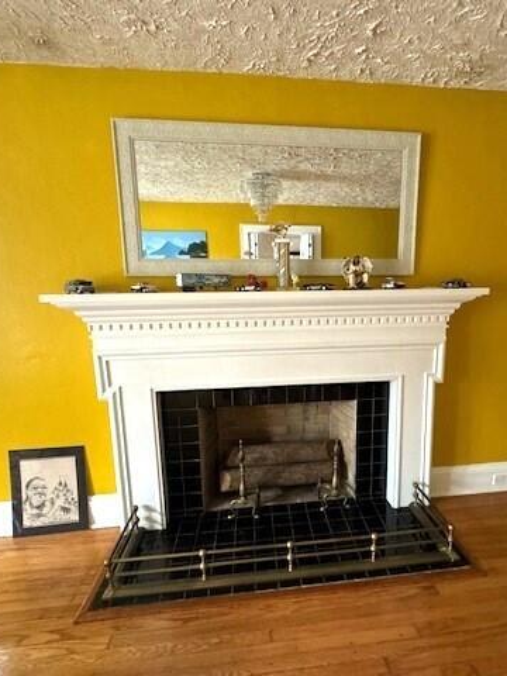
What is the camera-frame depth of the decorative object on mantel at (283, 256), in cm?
185.2
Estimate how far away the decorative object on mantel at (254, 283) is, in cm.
180.7
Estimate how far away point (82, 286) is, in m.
1.67
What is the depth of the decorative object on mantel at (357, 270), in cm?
188.3
